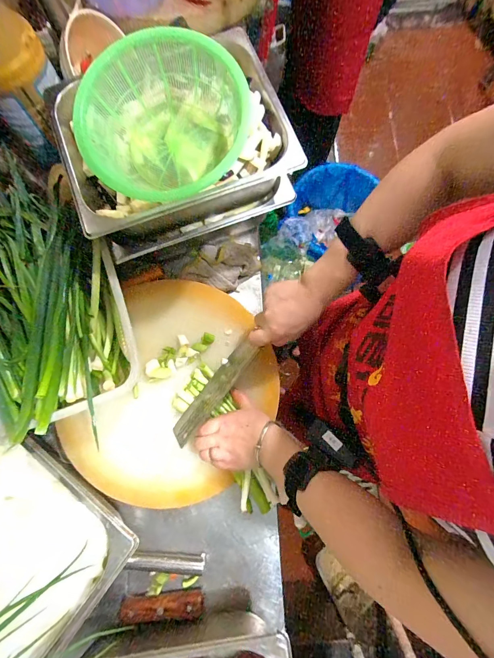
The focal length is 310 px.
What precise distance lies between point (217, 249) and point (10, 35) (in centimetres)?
43.0

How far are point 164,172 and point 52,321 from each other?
275mm

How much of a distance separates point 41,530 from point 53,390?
0.176 meters

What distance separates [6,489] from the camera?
40.3 centimetres

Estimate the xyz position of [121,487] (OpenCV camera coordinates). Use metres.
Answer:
(-0.189, 0.239, 0.469)

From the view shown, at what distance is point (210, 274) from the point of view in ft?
1.825

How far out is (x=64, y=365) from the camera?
17.33 inches

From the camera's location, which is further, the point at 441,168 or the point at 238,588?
the point at 238,588

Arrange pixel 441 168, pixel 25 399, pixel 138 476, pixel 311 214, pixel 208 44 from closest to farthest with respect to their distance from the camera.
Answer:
pixel 441 168 < pixel 208 44 < pixel 25 399 < pixel 138 476 < pixel 311 214

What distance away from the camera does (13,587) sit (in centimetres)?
36.1

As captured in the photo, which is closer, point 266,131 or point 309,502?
point 309,502

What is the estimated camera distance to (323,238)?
1.253m

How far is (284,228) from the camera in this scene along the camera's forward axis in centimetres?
105.5

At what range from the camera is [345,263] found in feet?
1.253

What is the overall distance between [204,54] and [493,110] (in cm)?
33.9

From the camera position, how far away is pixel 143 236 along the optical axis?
512 millimetres

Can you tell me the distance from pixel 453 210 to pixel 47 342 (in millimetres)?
514

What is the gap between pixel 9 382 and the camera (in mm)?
433

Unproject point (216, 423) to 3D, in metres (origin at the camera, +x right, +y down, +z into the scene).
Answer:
(-0.044, 0.139, 0.455)

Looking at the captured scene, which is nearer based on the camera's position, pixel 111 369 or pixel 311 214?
pixel 111 369

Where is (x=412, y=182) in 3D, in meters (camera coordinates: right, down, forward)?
(0.180, -0.159, 0.338)

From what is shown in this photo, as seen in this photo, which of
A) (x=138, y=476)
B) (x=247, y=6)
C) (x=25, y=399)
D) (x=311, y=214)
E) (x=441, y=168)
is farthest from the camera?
(x=311, y=214)

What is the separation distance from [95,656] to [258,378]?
0.417 m
